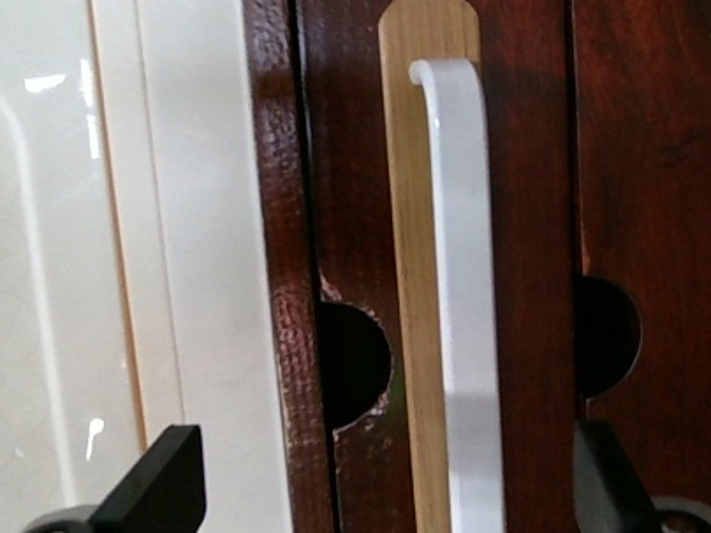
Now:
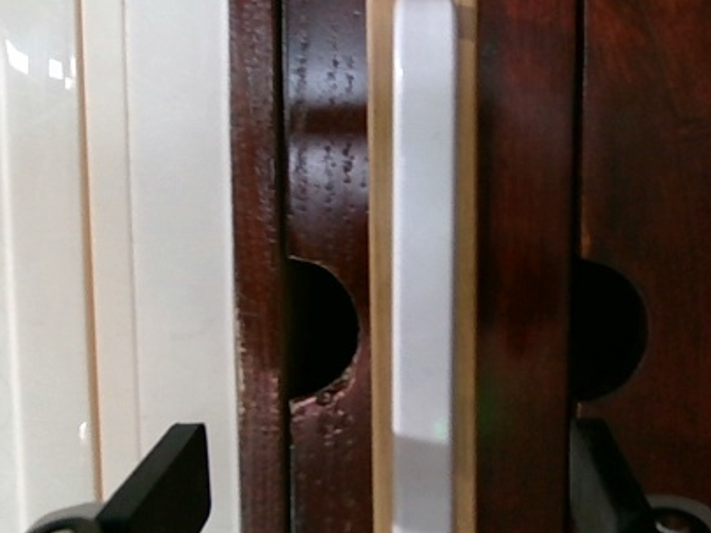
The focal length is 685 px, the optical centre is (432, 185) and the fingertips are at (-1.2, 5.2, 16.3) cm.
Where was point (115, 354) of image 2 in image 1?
[162, 409]
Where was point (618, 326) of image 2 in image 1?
[615, 329]
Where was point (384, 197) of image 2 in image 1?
[410, 238]
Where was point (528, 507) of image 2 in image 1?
[547, 493]
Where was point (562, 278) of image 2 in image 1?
[565, 294]
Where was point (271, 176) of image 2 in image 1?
[303, 228]
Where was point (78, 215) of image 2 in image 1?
[114, 284]
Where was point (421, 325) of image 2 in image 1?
[465, 340]
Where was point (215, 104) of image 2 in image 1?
[243, 167]
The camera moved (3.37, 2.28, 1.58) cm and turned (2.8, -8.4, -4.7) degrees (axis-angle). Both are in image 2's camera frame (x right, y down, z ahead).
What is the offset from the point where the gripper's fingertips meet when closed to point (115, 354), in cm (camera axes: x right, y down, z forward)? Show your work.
Same point in image 1: (162, 409)
Lens distortion: small
With the camera's turn undone = (162, 409) rotated by (-2.8, 8.4, 4.7) degrees = (251, 417)
Disparity in x = 251 - 115 = 136 px
Pixels from centre = 251 - 432 = -181 px
Depth = (focal length * move right - pixels from centre * move ahead) / disparity = (685 * 3.37 - (-181) * 1.58) / 136 = (2308.45 - (-285.98)) / 136 = 2594.43 / 136 = 19.1 cm
Right of the camera = (x - centre x) * depth / focal length = (115 - 432) * 19.1 / 685 = -8.8 cm
Down from the camera = (y - centre y) * depth / focal length = (354 - 185) * 19.1 / 685 = 4.7 cm
From the fingertips = (right, down, depth) - fingertips = (-8.8, 4.7, 19.1) - (-1.2, 5.2, 16.3) = (-7.6, -0.5, 2.8) cm
Between the fingers? no
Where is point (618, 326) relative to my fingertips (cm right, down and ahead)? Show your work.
Same point in image 1: (615, 329)
Lens distortion: small
With the camera's turn undone = (615, 329) rotated by (-2.8, 8.4, 4.7) degrees = (716, 393)
Disparity in x = 716 - 618 = 98 px
Pixels from centre = 716 - 432 = 284 px
Depth = (focal length * move right - pixels from centre * move ahead) / disparity = (685 * 3.37 - 284 * 1.58) / 98 = (2308.45 - 448.72) / 98 = 1859.73 / 98 = 19.0 cm
Right of the camera = (x - centre x) * depth / focal length = (618 - 432) * 19.0 / 685 = 5.2 cm
Down from the camera = (y - centre y) * depth / focal length = (326 - 185) * 19.0 / 685 = 3.9 cm
From the fingertips = (right, down, depth) - fingertips = (5.2, 3.9, 19.0) - (-1.2, 5.2, 16.3) = (6.4, -1.3, 2.7) cm
Between the fingers? no
